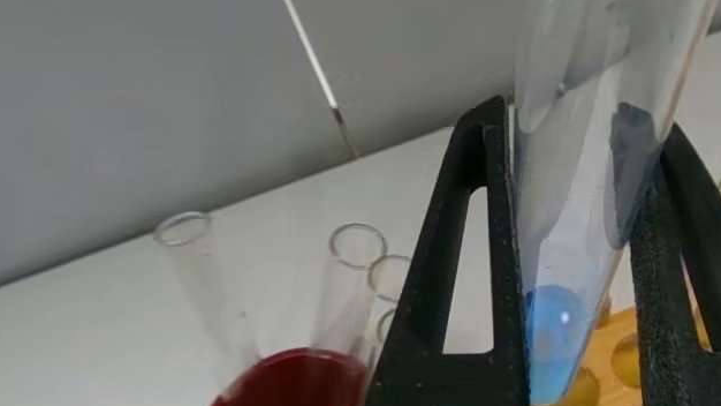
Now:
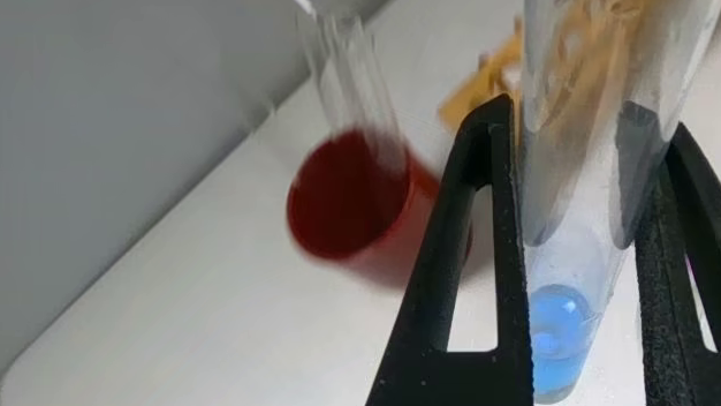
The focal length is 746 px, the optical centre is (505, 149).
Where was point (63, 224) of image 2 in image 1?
out of view
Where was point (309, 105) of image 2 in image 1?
[278, 216]
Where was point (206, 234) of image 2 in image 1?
[78, 327]
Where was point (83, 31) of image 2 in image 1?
[27, 47]
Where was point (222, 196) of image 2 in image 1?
[121, 284]
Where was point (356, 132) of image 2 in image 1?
[333, 358]
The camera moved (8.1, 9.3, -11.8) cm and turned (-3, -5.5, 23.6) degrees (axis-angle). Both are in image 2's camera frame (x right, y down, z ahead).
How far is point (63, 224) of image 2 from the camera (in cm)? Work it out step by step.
Match in image 1: out of view, so can't triangulate
Depth ≈ 53.8 cm
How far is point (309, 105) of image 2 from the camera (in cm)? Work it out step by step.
Match in image 1: (278, 216)
Lens distortion: small
With the camera's turn undone = (278, 216) rotated by (3, 5.5, -23.6) degrees = (390, 245)
Shift in y = 245 − 105 = 140 px
Pixels from centre = 245 − 149 = 96 px
Depth = (focal length × move down − pixels from centre × move ahead) ÷ shift = (746 × 9.3 − 96 × (-11.8)) ÷ 140 = (6937.8 − (-1132.8)) ÷ 140 = 8070.6 ÷ 140 = 57.6 cm
